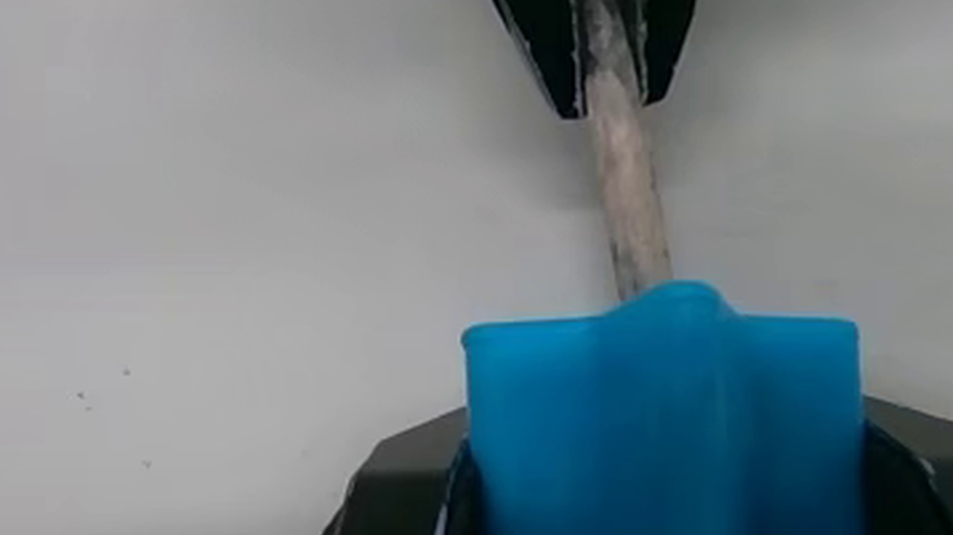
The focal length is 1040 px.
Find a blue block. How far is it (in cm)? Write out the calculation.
Position in the image: (666, 445)
Edges: (486, 497), (858, 476)
Size in the image = sqrt((858 - 486)^2 + (497 - 476)^2) = 373 px
Physical size ≈ 2.9 cm
Distance from the camera = focal length * physical size / size in the image = 1040 * 2.9 / 373 = 8.1 cm
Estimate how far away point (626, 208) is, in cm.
9.3
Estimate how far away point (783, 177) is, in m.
0.107
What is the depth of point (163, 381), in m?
0.103
